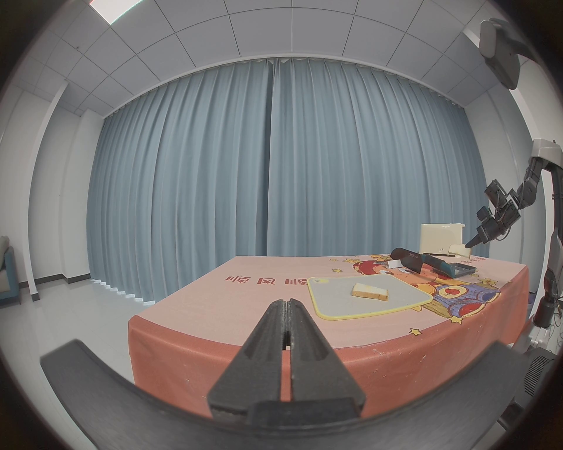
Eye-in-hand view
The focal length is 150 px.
| spatial distance the surface at [319, 173] to the surface at [214, 228] (feet) | 3 |
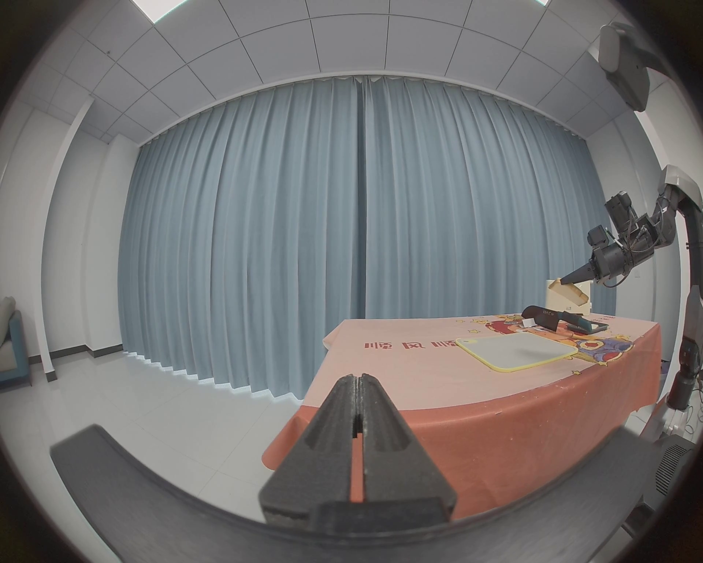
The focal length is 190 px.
| spatial distance the surface at [224, 125] to the surface at [184, 373] (feet) | 8 |
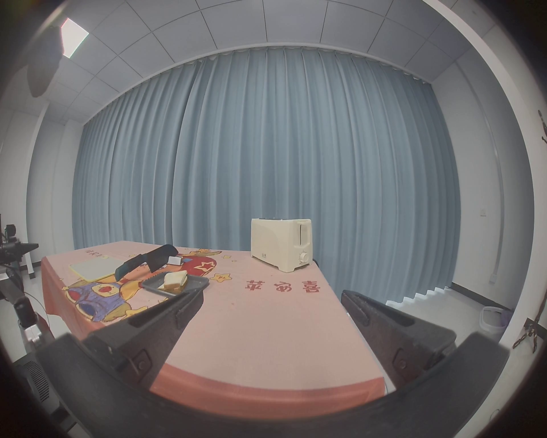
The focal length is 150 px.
| spatial distance the surface at [402, 168] to the surface at [229, 136] (feet) | 5 |
